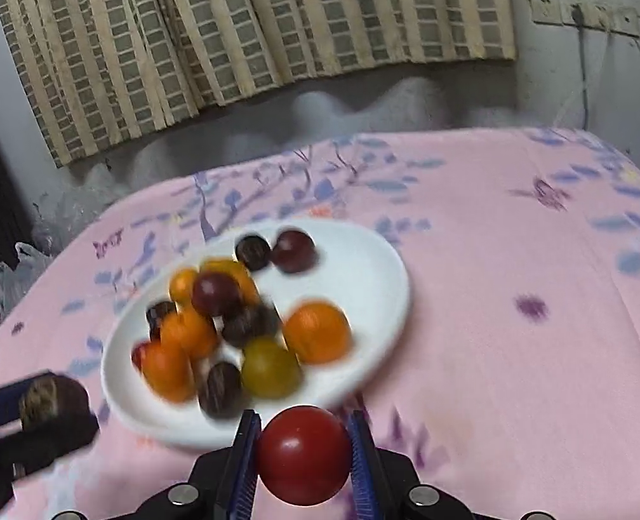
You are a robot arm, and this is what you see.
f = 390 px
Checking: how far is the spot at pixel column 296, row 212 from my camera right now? 448 mm
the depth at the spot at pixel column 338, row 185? 480 mm
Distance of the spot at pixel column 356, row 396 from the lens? 233 mm
